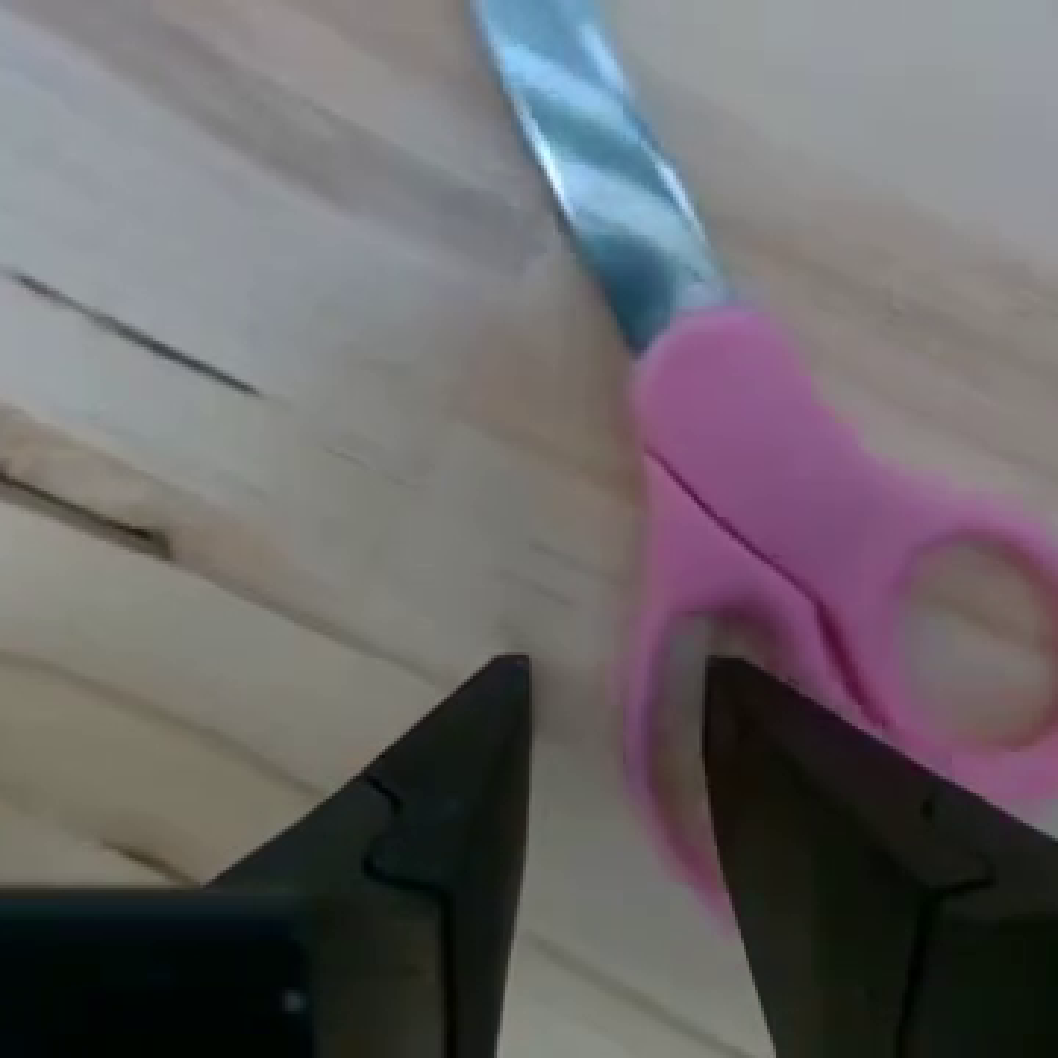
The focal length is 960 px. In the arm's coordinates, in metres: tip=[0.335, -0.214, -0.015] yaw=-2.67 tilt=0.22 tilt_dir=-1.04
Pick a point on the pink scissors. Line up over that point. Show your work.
Pink scissors: at (794, 527)
Spot straight below the gripper: (621, 694)
Gap right in the image ≈ 0.016 m
Gap up in the image ≈ 0.021 m
Image right, in the arm's axes = (cos(yaw), sin(yaw)) = (cos(-2.67), sin(-2.67)) = (-0.891, -0.454)
Image up, in the arm's axes = (-sin(yaw), cos(yaw)) = (0.454, -0.891)
Move = gap right × image right + gap up × image up = 0.016 × (-0.891, -0.454) + 0.021 × (0.454, -0.891) = (-0.005, -0.026) m
Target = tip + move = (0.335, -0.214) + (-0.005, -0.026) = (0.330, -0.240) m
Length of the move = √((-0.005)² + (-0.026)²) = 0.026 m
Lined up before the move (within 0.02 m)? 0.026 ≥ 0.02, so no
